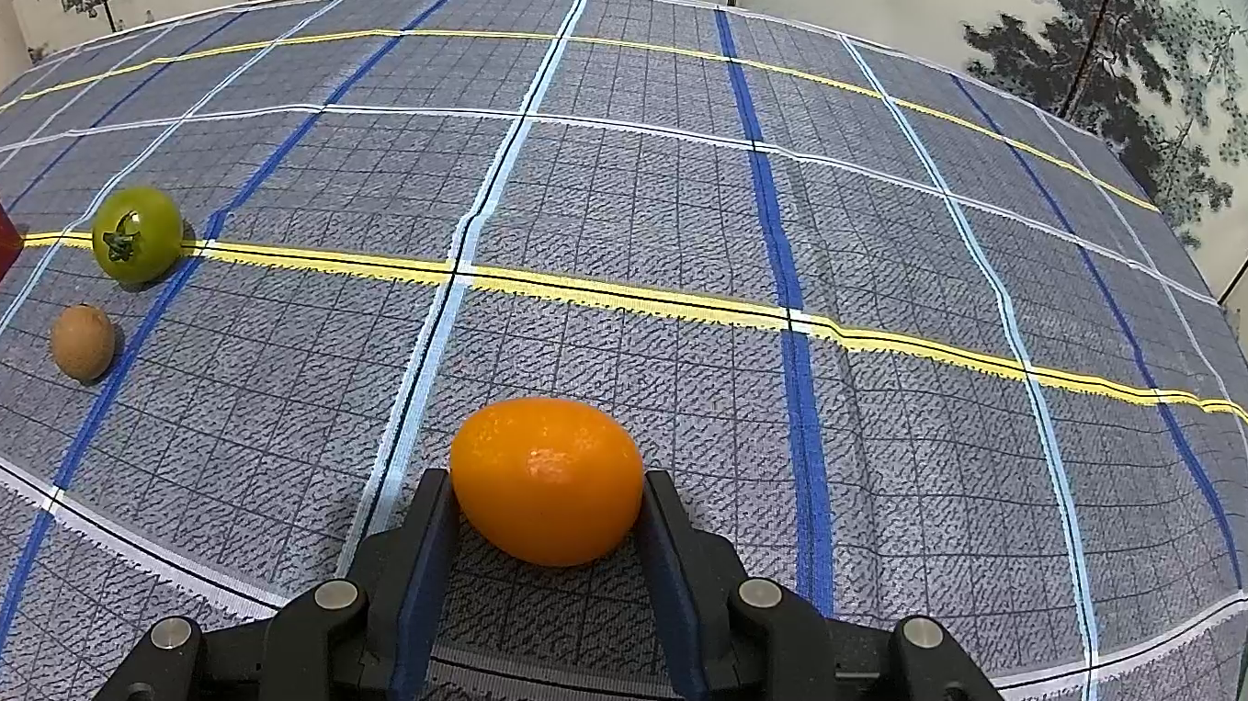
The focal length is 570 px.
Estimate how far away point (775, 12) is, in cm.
61.5
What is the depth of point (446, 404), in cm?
14.4
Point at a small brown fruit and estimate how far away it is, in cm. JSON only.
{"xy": [85, 338], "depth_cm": 13.7}
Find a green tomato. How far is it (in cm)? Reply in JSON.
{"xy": [135, 226], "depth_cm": 15.6}
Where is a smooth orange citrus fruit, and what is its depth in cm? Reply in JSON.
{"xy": [544, 475], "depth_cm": 10.0}
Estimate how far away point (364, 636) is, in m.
0.071
